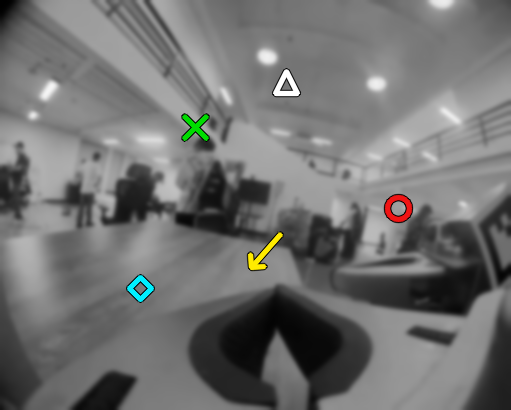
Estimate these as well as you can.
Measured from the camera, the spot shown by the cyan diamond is 1 foot away.
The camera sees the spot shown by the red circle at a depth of 9 feet.
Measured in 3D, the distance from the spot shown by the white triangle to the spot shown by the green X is 11 feet.
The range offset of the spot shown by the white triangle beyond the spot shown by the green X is 4 feet.
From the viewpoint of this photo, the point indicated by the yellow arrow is 2 feet away.
